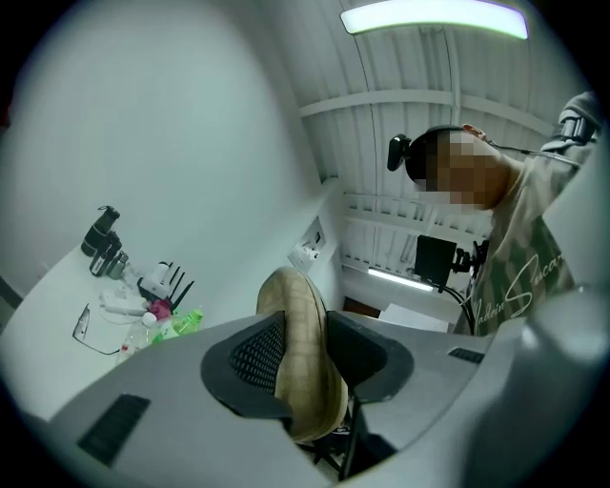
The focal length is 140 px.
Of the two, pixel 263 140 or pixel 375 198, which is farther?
pixel 375 198

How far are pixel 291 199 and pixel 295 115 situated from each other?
908mm

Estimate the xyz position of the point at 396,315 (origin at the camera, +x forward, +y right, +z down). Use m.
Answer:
(3.294, 2.538, 1.997)

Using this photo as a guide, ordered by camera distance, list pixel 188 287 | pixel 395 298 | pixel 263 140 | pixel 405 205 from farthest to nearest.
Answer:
pixel 395 298 → pixel 405 205 → pixel 263 140 → pixel 188 287

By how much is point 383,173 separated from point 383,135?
0.450 m

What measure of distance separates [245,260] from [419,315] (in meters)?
4.409

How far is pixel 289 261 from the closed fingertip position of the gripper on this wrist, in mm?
1283

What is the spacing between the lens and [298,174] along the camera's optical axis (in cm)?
148.2

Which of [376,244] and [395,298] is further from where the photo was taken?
[395,298]

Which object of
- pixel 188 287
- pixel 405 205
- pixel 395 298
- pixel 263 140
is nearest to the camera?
pixel 188 287

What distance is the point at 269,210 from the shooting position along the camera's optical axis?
4.206 feet

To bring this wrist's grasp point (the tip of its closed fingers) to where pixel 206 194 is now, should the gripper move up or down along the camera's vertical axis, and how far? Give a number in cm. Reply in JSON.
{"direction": "up", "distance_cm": 37.5}

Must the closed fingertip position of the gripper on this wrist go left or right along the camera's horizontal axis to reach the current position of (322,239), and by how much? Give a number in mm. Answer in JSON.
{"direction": "right", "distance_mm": 227}

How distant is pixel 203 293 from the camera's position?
36.39 inches

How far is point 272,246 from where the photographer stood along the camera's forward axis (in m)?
1.395

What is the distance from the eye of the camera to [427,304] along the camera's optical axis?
2.676 meters

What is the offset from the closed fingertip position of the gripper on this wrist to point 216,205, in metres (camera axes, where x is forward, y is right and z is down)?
(0.796, -0.619, -0.318)

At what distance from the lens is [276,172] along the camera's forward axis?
4.090ft

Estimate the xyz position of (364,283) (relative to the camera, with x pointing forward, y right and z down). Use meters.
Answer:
(3.466, 1.552, 1.042)

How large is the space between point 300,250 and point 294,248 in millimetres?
99

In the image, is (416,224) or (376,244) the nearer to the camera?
(416,224)

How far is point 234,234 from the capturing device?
1066mm

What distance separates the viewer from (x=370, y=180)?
165.6 cm

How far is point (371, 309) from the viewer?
171.32 inches

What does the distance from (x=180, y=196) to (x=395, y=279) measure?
2.915 meters

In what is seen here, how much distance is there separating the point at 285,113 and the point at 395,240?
2338mm

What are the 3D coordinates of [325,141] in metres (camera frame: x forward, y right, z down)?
(1.541, 0.262, -1.245)
